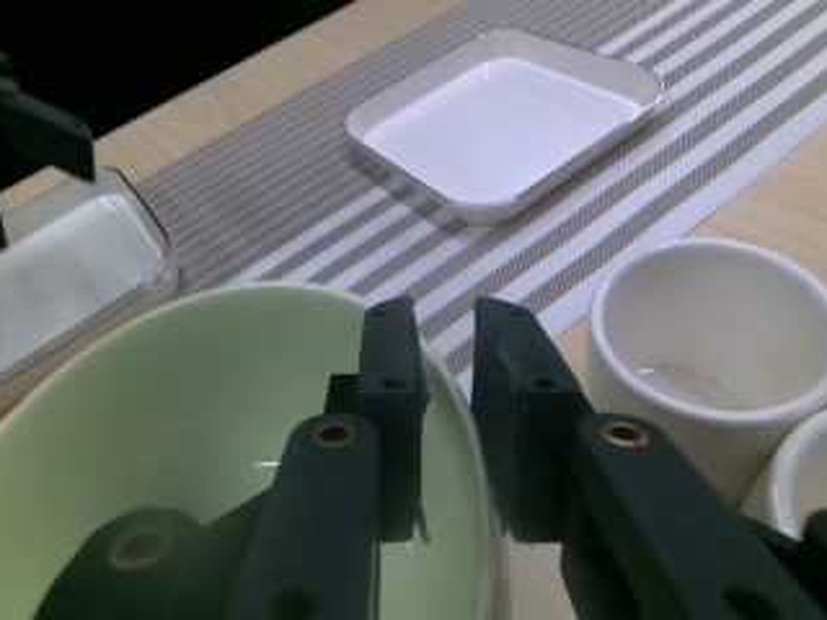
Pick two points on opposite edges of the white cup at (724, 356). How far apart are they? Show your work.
Actual size ≈ 6.1 cm
Opposite edges: (608, 275), (809, 415)
Size in the image = √((809 - 608)² + (415 - 275)²) = 245 px
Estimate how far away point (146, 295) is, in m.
0.29
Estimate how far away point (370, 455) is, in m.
0.06
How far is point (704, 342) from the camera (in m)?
0.19
